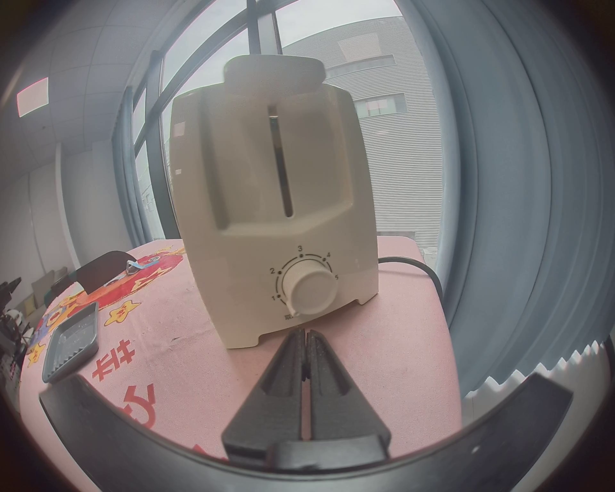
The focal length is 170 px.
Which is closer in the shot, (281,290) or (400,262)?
(281,290)

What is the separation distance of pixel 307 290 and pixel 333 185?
0.062 metres

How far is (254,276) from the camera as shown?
84 mm

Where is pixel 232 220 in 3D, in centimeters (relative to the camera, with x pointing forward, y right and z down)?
(7.7, -3.6, -1.2)

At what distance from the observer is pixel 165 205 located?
1.273 metres

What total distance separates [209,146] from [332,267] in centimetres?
9.3

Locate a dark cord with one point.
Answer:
(410, 262)

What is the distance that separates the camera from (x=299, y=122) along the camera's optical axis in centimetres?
8.0

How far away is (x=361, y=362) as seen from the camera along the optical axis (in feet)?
0.258

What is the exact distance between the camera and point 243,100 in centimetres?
6.5

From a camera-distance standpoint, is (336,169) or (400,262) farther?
(400,262)

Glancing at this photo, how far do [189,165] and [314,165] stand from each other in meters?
0.065

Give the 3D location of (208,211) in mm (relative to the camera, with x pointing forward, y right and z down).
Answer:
(71, -47, -16)

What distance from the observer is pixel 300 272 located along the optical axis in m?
0.084

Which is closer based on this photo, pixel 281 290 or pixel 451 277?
pixel 281 290

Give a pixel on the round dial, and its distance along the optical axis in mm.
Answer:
(307,289), 85 mm

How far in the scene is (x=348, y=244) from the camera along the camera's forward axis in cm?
10.4

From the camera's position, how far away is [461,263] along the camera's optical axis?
315mm

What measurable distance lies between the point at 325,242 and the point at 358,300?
0.192 ft
